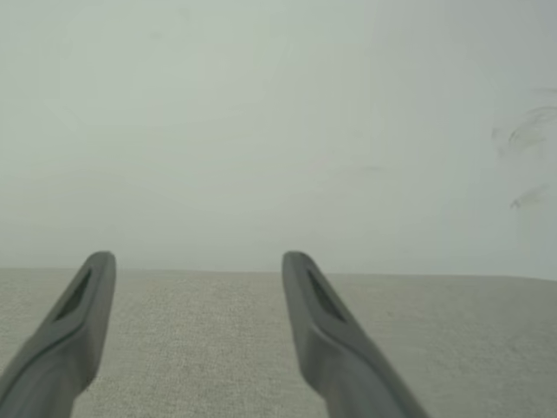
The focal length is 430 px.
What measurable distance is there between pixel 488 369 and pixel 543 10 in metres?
0.449

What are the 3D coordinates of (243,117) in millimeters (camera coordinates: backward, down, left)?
(-609, -129, 50)

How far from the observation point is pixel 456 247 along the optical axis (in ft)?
2.221

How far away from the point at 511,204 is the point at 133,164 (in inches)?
21.40

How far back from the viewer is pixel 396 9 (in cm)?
56.7

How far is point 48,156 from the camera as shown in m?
0.622

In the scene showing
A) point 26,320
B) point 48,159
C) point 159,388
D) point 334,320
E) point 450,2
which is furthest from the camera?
point 48,159

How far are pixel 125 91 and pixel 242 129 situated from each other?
0.178m

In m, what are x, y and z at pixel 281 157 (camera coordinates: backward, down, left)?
(-0.630, -0.074, -0.002)

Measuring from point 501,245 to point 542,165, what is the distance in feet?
0.401

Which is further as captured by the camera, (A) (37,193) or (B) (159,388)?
(A) (37,193)

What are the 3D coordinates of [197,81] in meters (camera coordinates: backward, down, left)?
(-0.592, -0.177, 0.114)

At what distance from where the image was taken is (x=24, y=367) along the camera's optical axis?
6.6 cm

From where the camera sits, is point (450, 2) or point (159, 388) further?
point (450, 2)

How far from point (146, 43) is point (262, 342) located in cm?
43.8

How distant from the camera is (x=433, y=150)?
627 millimetres

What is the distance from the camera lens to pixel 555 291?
18.48 inches

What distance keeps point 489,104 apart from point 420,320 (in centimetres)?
34.6

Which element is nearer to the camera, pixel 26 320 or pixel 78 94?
pixel 26 320

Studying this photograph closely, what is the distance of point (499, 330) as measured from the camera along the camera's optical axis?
0.385 m

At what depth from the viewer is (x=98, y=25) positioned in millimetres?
563

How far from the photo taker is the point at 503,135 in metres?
0.621

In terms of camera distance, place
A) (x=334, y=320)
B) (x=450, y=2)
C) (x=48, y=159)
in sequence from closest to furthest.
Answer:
(x=334, y=320) < (x=450, y=2) < (x=48, y=159)
